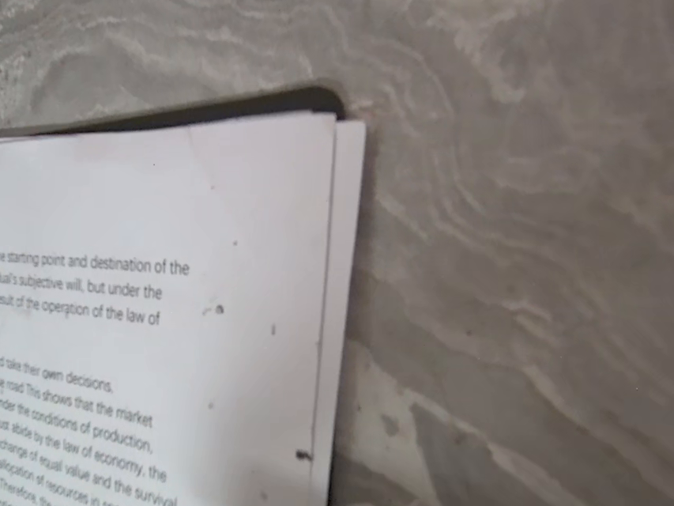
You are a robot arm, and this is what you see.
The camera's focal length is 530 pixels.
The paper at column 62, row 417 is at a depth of 5.0 inches.
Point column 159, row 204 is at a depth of 4.7 inches.
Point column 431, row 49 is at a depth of 3.9 inches.
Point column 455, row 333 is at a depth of 3.7 inches.
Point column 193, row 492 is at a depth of 4.4 inches.
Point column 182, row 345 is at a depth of 4.5 inches.
